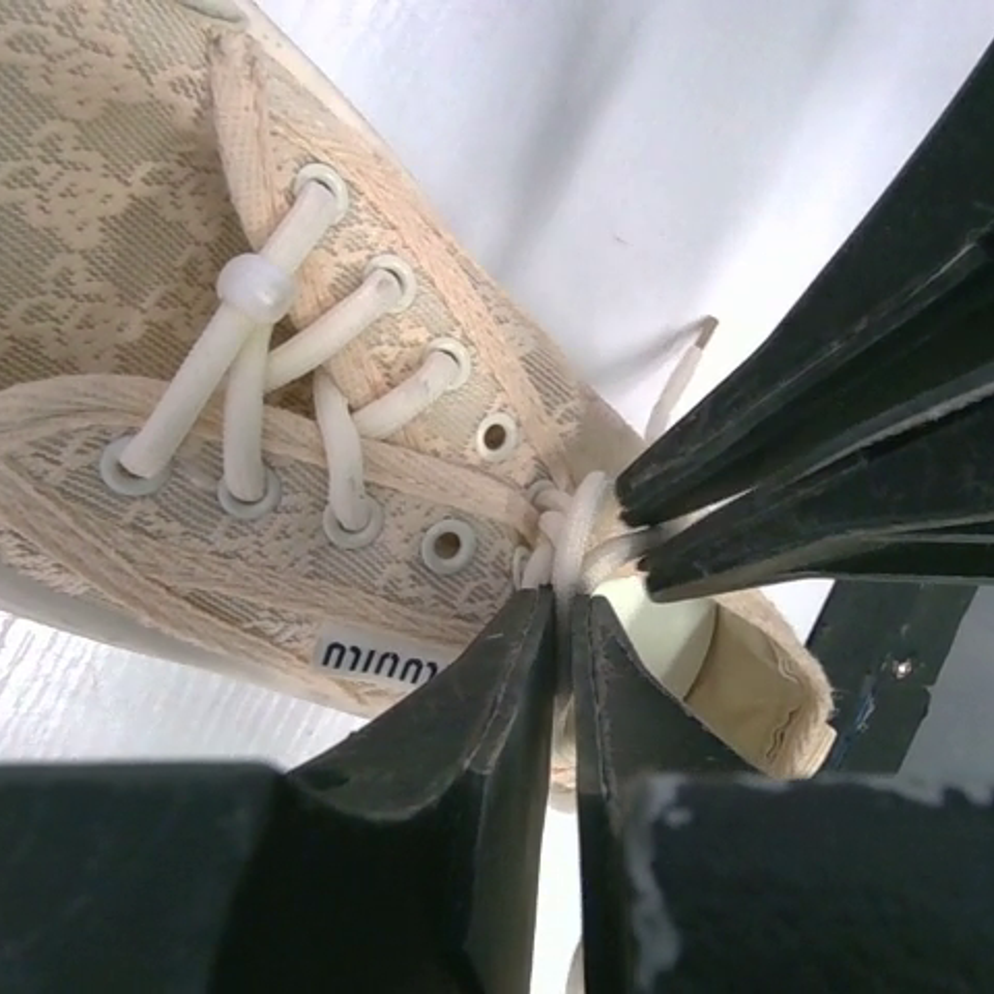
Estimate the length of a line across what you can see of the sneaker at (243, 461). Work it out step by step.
Physical size ≈ 8.9 cm
Opposite edges: (185, 662), (347, 105)
Size in the image = √((347 - 185)² + (662 - 105)²) = 580 px
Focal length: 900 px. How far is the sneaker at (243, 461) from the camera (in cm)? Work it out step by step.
Depth = focal length × physical size / size in the image = 900 × 8.9 / 580 = 13.8 cm
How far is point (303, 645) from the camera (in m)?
0.141
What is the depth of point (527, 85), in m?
0.206
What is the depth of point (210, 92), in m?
0.118
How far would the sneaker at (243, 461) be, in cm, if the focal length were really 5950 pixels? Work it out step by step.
Depth = focal length × physical size / size in the image = 5950 × 8.9 / 580 = 91.3 cm
